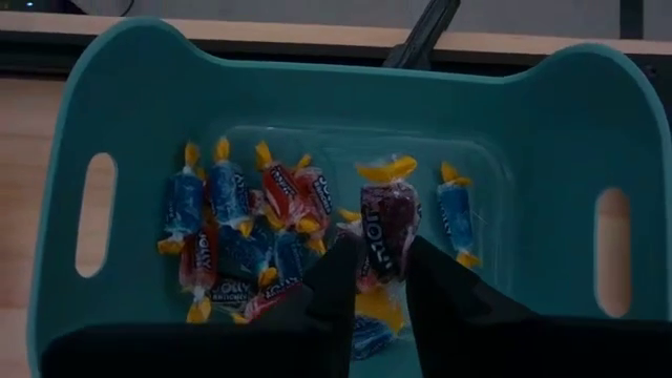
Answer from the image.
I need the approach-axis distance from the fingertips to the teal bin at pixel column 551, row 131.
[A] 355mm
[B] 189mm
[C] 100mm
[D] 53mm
D
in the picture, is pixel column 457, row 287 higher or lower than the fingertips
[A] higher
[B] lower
B
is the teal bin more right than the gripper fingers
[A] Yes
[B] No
A
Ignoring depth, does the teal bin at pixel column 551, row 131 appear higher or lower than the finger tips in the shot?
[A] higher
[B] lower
A
